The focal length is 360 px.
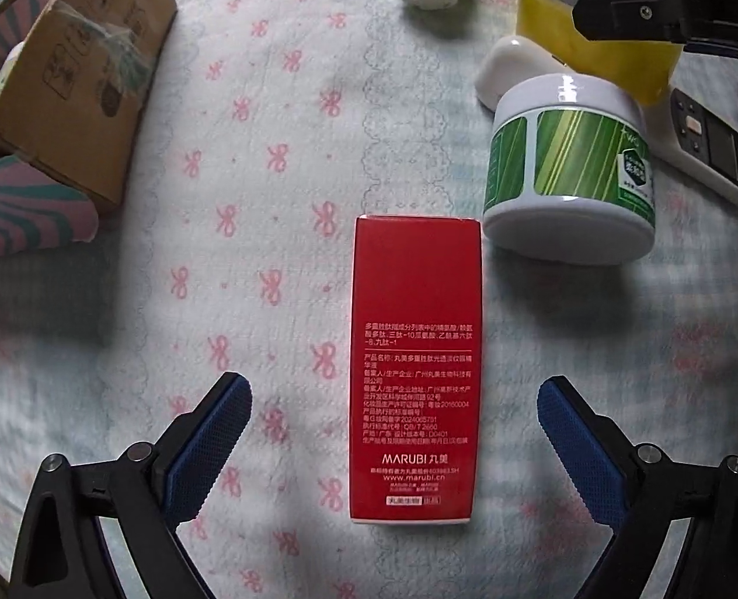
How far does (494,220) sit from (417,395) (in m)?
0.065

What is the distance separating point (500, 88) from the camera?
13.8cm

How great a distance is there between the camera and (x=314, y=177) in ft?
0.509

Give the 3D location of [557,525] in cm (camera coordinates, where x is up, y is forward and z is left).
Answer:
(-11.0, 12.8, -8.6)

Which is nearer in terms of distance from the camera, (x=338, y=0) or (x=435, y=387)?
(x=435, y=387)

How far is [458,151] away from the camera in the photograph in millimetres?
152

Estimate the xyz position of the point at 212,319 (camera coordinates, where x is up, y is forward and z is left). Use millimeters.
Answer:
(-10, 152, 71)

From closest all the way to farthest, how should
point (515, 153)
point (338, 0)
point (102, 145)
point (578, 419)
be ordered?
1. point (578, 419)
2. point (515, 153)
3. point (102, 145)
4. point (338, 0)

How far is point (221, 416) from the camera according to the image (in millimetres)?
99

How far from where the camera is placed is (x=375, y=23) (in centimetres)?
15.8

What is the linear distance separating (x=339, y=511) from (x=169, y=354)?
0.104 meters

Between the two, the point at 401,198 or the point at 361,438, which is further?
the point at 401,198

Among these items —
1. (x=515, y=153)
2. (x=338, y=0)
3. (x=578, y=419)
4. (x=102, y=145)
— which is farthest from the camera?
(x=338, y=0)

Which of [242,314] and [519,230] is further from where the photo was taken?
[242,314]

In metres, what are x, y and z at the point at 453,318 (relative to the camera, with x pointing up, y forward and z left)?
(-0.006, 0.110, -0.026)

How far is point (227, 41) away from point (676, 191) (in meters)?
0.280

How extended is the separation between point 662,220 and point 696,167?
0.145 feet

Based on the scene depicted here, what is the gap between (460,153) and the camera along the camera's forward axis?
0.152 metres

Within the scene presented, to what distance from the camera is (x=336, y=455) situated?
141mm

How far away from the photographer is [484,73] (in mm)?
139

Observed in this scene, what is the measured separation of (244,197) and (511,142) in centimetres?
11.8

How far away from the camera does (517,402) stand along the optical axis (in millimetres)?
138

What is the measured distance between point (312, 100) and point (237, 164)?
4.9cm
